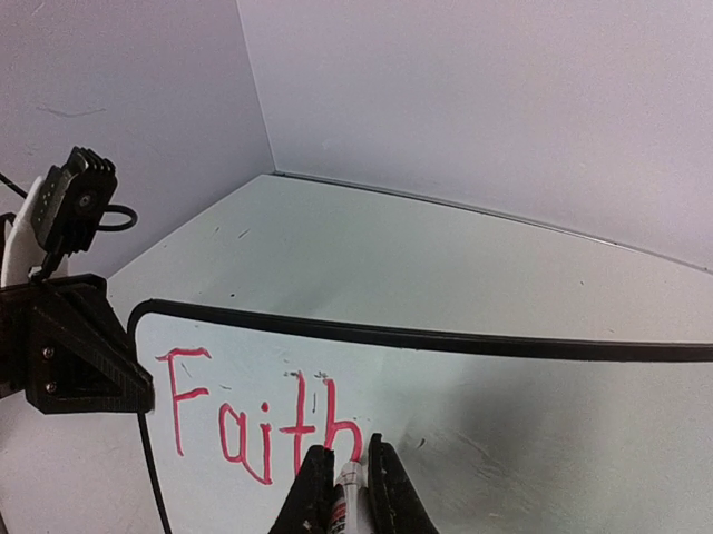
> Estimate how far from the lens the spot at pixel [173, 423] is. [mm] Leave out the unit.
155
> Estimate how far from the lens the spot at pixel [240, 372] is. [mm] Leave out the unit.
139
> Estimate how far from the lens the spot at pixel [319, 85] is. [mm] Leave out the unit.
618
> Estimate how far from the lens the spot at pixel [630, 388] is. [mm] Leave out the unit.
97
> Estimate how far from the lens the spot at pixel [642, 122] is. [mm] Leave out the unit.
356
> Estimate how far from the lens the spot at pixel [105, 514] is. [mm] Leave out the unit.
252
